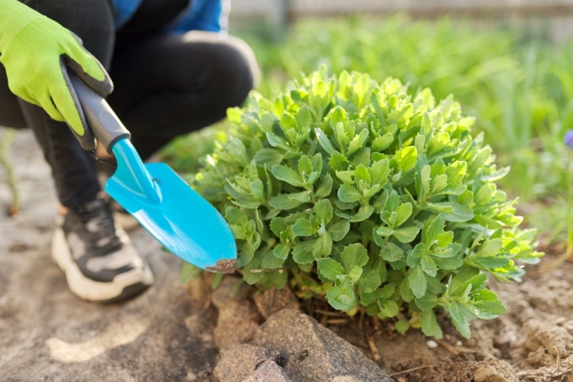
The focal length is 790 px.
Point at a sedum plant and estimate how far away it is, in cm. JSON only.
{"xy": [367, 202], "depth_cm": 77.8}
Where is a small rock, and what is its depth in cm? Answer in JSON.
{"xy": [234, 313], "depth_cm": 87.5}
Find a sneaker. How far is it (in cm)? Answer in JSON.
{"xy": [98, 256], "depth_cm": 98.0}
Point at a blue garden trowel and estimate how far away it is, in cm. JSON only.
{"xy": [159, 194], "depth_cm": 87.9}
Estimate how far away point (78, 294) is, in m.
0.98
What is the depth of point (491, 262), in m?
0.78
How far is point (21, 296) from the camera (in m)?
0.99
